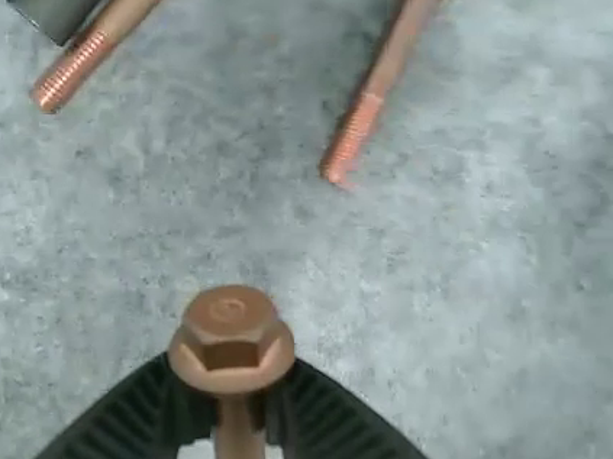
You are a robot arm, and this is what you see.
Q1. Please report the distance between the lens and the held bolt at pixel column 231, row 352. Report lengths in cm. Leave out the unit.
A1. 11.4

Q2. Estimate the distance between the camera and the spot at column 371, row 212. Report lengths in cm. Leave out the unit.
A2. 21.8

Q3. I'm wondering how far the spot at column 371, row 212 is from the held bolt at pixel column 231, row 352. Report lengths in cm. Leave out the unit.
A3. 11.4

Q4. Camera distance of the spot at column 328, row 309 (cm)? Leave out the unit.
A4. 22.0

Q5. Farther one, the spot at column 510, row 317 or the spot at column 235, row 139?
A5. spot at column 510, row 317

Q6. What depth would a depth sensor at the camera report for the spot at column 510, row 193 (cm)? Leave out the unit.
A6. 22.9

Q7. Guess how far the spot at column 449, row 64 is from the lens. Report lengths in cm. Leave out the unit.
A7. 21.6

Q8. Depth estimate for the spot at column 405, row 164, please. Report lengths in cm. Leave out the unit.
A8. 21.8

